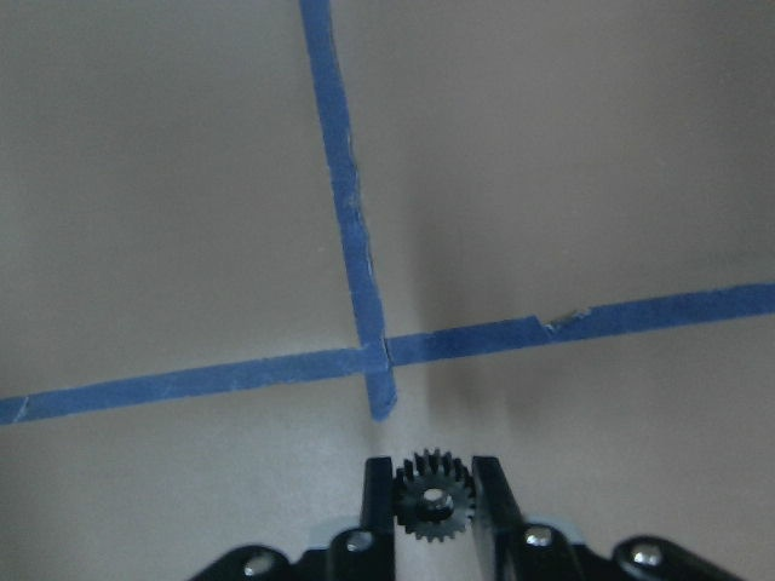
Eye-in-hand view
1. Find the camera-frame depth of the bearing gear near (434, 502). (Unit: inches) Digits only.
5.6
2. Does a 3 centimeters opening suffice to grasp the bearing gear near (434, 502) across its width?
Yes.
